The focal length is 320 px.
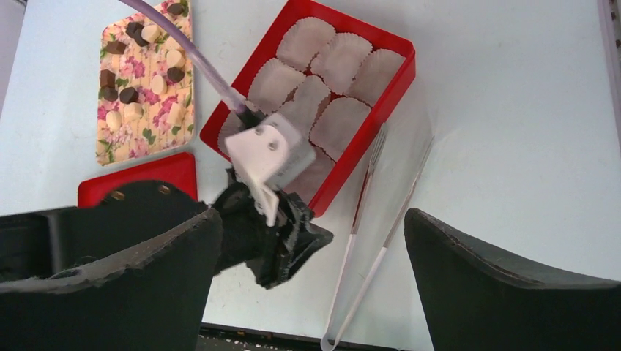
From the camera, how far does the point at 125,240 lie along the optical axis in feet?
0.535

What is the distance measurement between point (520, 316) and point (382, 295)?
35.0 centimetres

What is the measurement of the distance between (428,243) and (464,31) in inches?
15.90

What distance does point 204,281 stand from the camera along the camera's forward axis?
4.99 inches

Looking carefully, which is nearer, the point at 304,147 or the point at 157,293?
the point at 157,293

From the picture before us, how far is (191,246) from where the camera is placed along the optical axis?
0.113 m

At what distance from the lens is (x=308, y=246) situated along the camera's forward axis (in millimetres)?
316

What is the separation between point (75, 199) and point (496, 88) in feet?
2.351

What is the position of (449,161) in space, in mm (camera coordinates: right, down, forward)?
(171, -17, 395)

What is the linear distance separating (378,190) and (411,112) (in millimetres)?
114

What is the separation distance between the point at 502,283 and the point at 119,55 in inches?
29.07

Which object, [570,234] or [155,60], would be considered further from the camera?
[155,60]

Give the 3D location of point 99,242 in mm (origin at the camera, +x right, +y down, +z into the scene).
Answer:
(-108, 34, 157)

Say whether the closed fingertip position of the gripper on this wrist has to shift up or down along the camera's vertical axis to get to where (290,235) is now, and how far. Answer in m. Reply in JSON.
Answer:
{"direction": "down", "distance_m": 0.031}

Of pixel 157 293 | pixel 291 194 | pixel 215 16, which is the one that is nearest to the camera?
pixel 157 293

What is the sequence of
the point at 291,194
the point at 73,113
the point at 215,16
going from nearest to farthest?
the point at 291,194 → the point at 215,16 → the point at 73,113

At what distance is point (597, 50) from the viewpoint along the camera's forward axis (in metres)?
0.365

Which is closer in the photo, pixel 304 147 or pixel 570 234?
pixel 304 147

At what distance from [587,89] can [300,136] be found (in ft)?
1.192

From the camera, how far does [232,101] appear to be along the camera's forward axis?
23.9cm

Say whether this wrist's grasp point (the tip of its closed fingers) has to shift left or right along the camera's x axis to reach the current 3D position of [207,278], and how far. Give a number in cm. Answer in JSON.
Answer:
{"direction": "left", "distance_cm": 4.3}

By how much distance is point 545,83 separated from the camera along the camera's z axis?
37.5 centimetres

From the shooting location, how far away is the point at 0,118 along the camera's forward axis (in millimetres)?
706

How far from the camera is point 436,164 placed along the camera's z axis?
15.71 inches

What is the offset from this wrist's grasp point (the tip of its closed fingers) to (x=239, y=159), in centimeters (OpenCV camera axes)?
(-5.1, -3.0, 7.3)

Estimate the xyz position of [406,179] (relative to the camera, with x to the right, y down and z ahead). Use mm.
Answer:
(121, 5, 407)

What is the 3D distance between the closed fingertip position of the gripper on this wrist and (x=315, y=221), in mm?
290
